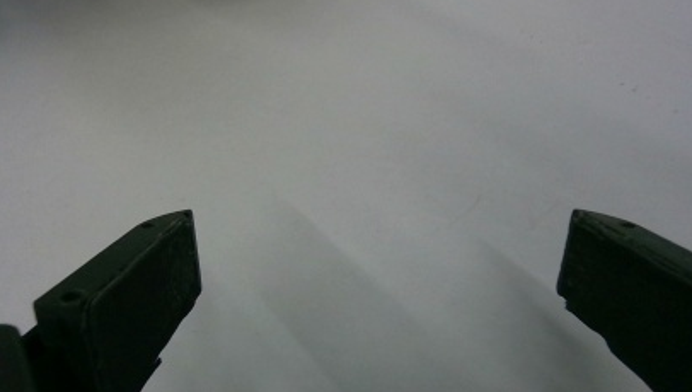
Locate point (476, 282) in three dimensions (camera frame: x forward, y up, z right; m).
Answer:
(0.113, -0.026, 0.040)

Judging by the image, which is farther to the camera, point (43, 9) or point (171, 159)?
point (43, 9)

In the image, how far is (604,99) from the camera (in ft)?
0.467

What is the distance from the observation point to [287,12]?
0.619ft

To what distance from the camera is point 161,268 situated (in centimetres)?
7.2

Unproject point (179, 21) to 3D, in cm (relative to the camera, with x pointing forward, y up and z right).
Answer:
(19.4, 9.3, -8.8)

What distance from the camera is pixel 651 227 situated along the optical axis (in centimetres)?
11.6

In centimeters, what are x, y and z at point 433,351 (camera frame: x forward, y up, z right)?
(10.4, -4.4, 2.5)

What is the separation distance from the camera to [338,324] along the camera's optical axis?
11.0cm

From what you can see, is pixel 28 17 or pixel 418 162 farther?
pixel 28 17

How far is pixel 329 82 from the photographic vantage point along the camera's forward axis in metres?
0.161

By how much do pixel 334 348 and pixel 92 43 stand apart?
19.9cm

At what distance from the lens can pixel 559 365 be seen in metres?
0.099

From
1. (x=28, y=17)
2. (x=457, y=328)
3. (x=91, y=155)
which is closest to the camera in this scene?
(x=457, y=328)

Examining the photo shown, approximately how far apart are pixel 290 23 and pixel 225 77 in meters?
0.045

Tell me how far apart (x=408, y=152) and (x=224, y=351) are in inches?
3.59

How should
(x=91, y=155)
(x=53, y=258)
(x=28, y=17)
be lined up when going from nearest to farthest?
(x=53, y=258)
(x=91, y=155)
(x=28, y=17)

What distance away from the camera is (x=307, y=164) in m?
0.140

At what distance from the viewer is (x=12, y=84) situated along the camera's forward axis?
0.182 m

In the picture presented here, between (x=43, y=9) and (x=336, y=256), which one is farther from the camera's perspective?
(x=43, y=9)

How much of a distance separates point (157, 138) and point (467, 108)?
0.128 meters

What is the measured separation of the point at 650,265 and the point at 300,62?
14.8 centimetres

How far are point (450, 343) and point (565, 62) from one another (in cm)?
12.6
